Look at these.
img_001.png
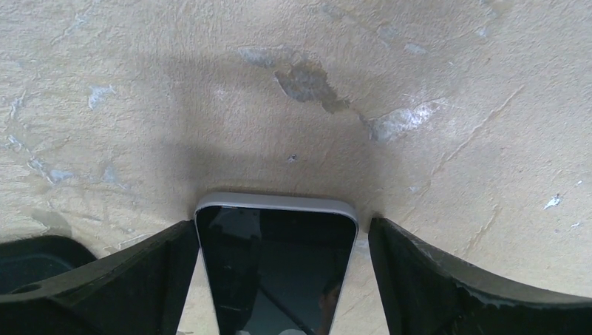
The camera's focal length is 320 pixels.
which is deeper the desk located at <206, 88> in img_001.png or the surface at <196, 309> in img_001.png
surface at <196, 309> in img_001.png
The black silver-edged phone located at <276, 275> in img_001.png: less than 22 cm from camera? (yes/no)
Yes
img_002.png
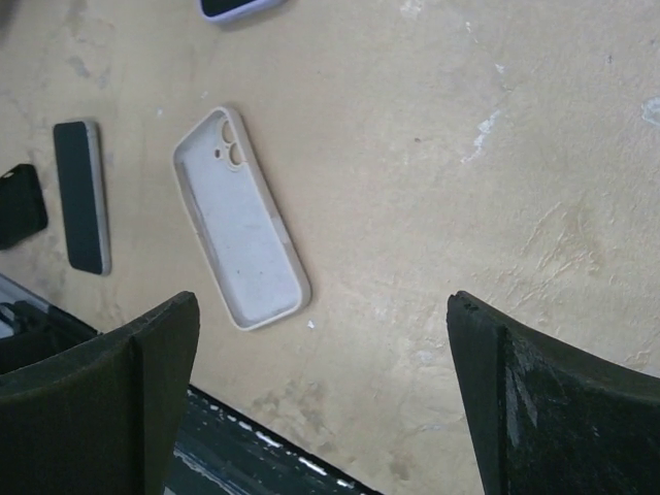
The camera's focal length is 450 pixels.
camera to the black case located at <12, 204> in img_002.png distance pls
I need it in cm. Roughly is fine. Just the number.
52
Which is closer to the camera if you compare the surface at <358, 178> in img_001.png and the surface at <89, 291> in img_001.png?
surface at <89, 291> in img_001.png
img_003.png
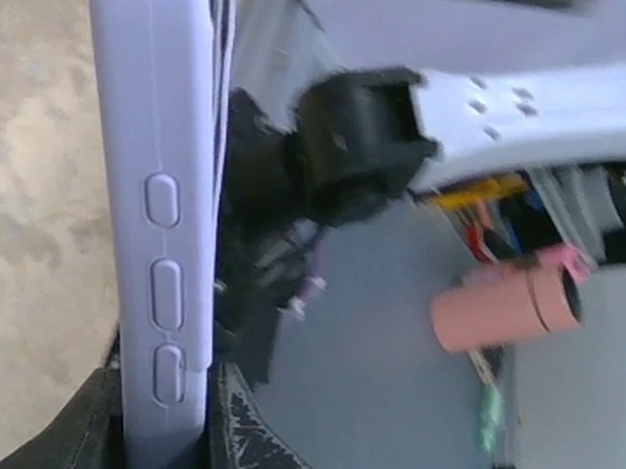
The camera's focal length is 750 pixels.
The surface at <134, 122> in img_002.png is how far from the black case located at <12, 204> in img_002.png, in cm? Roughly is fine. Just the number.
26
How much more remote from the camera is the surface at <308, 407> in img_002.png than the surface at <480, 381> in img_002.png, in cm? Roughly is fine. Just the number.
20
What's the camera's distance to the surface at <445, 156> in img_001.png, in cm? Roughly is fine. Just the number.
13
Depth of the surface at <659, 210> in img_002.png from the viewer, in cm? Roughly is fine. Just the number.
19
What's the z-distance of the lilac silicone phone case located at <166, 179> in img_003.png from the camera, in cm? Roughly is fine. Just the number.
8
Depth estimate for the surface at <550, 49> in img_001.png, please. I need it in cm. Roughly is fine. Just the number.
10
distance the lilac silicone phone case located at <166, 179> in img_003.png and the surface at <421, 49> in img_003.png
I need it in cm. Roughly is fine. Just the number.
73
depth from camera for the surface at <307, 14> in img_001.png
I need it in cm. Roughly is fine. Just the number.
10
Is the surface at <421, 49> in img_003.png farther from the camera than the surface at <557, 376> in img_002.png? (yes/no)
Yes
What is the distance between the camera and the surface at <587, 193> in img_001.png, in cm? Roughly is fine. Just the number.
13
